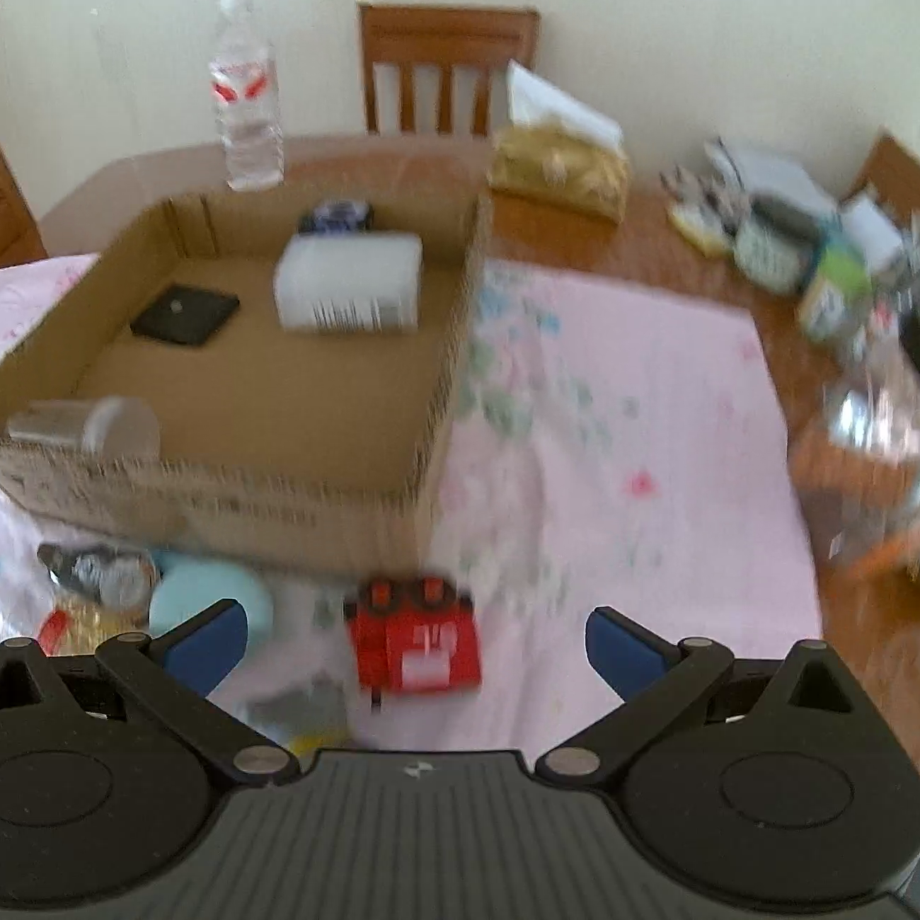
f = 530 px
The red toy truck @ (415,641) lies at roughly 196 millimetres from the camera.
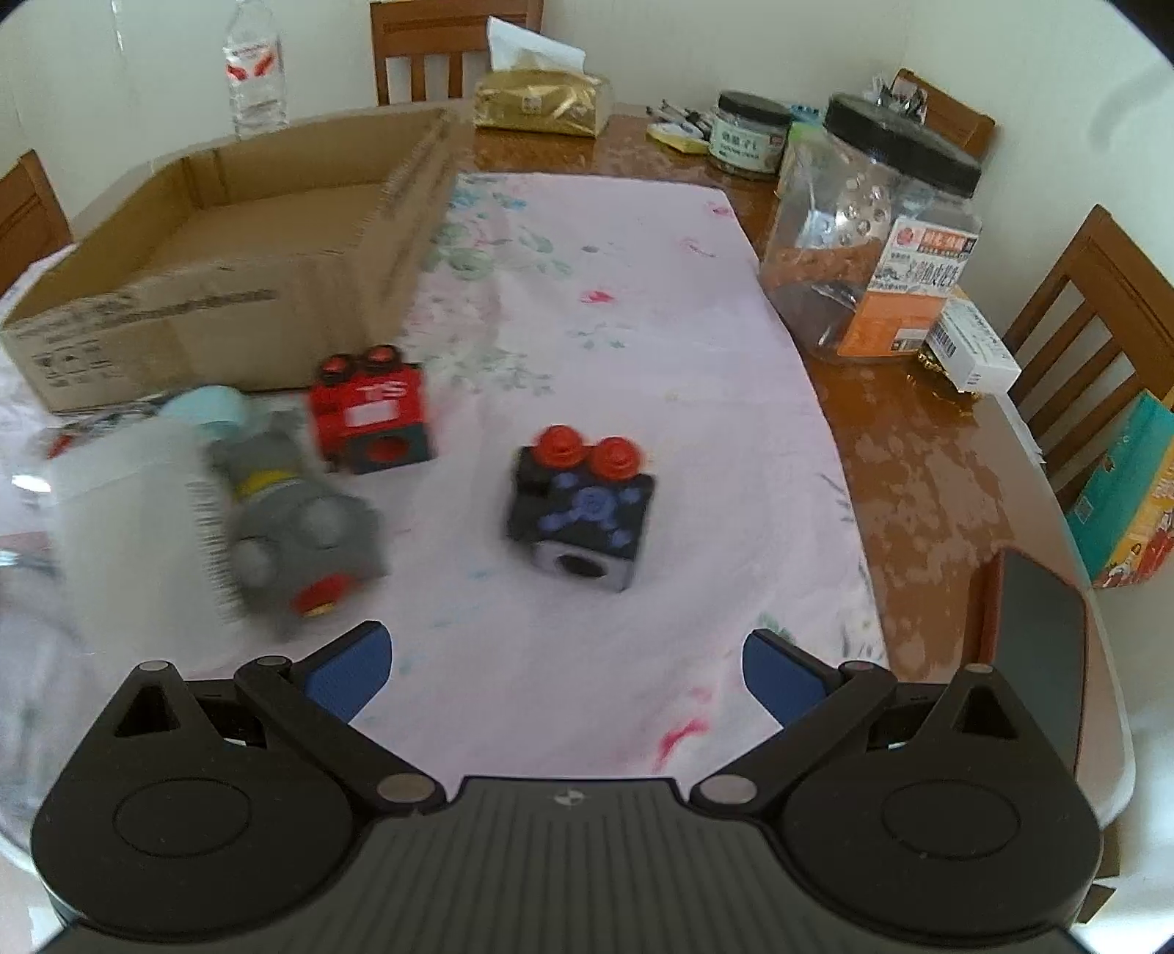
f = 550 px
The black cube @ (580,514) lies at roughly 180 millimetres from the camera.
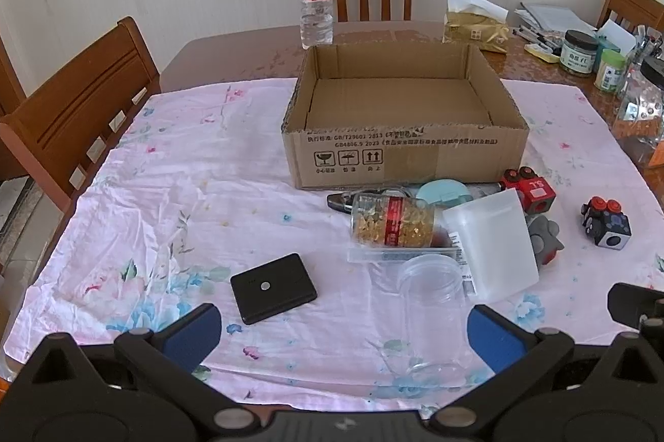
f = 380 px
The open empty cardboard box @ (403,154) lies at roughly 365 millimetres from the camera.
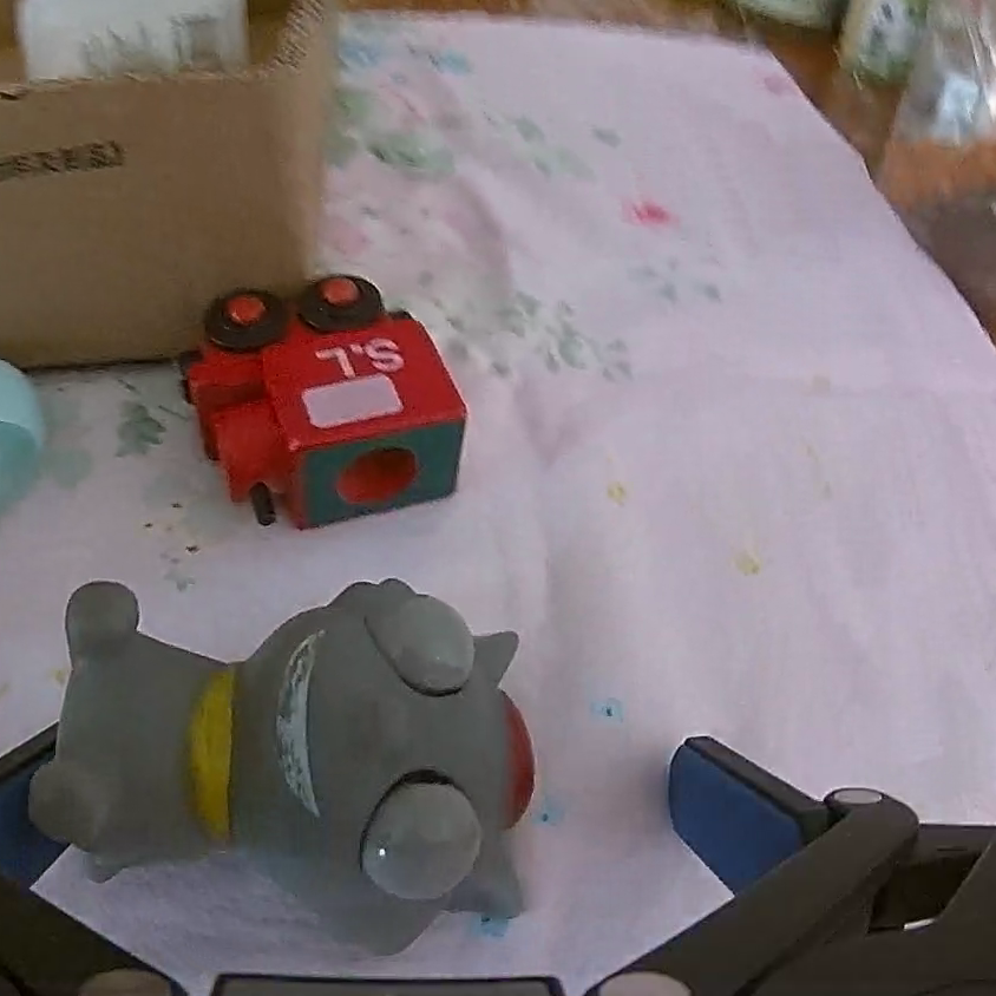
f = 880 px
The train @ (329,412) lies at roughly 164 millimetres from the camera.
